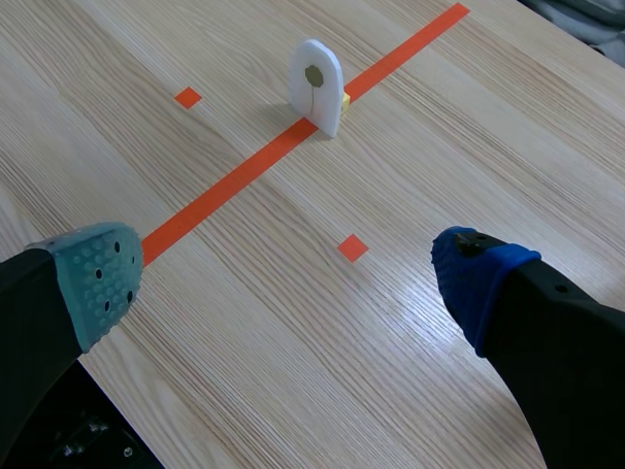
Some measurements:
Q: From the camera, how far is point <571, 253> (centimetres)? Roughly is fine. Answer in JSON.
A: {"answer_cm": 35}
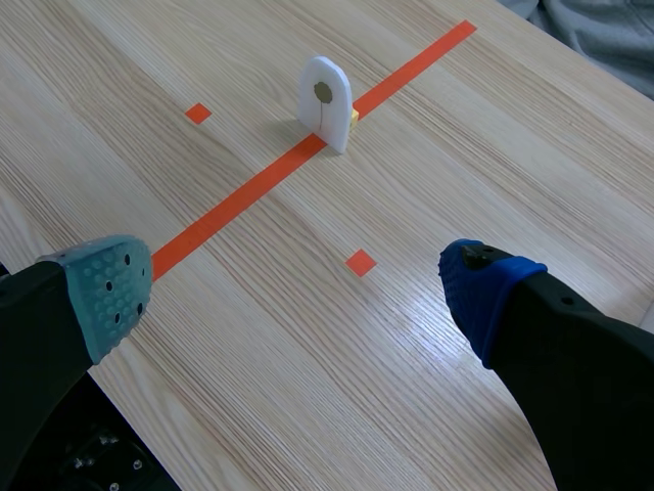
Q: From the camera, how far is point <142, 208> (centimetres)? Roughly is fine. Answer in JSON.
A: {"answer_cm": 35}
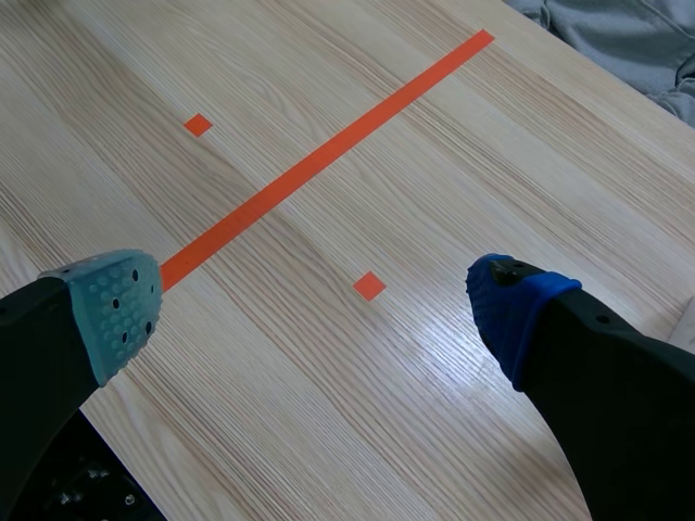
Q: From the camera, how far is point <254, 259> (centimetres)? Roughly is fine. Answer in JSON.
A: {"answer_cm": 34}
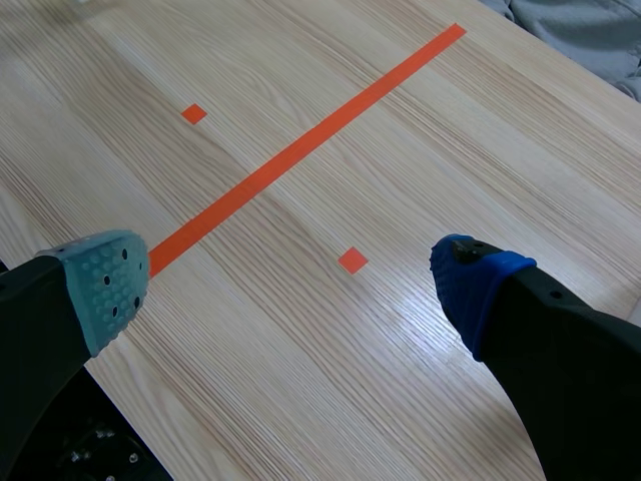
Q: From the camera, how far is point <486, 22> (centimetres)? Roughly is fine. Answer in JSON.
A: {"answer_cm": 49}
